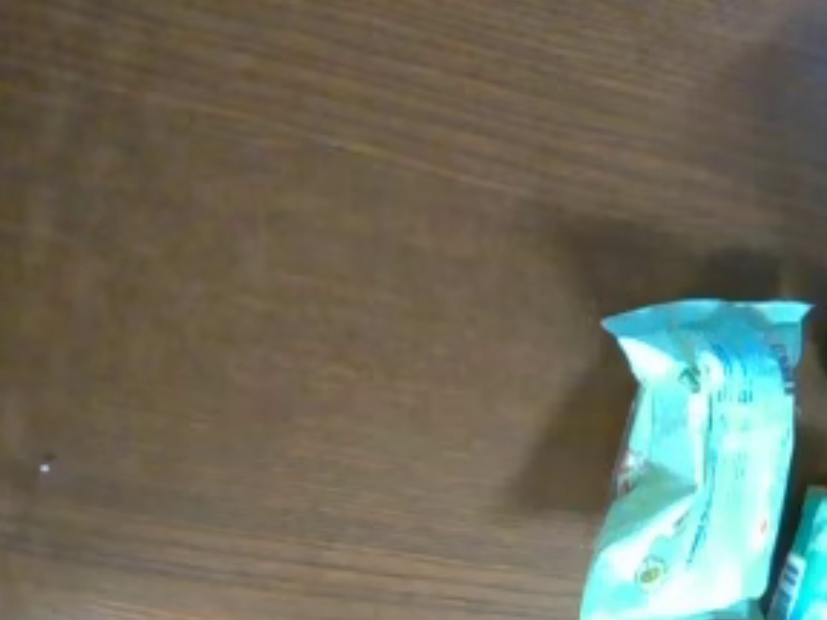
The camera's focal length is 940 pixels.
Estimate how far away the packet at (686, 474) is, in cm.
31.7
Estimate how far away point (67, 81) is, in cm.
31.9
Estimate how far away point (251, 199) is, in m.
0.33
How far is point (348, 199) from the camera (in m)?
0.33
